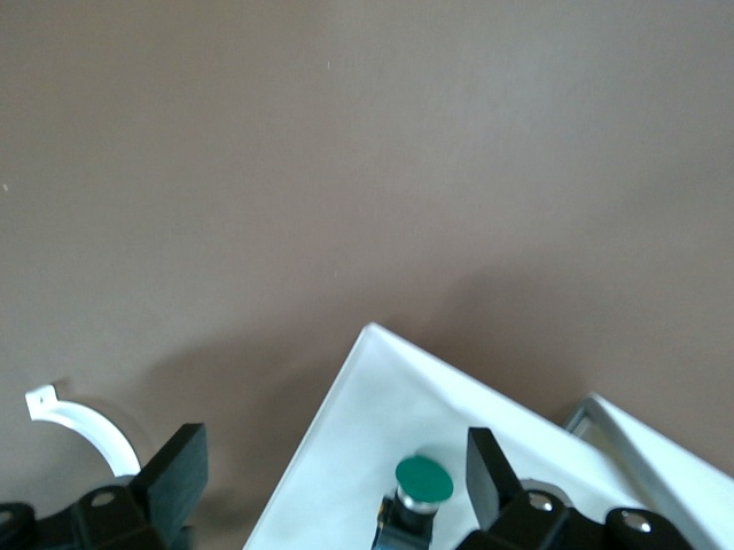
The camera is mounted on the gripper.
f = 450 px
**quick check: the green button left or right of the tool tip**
Right.

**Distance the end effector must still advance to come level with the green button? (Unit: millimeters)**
113 mm.

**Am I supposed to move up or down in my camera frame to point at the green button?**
Down.

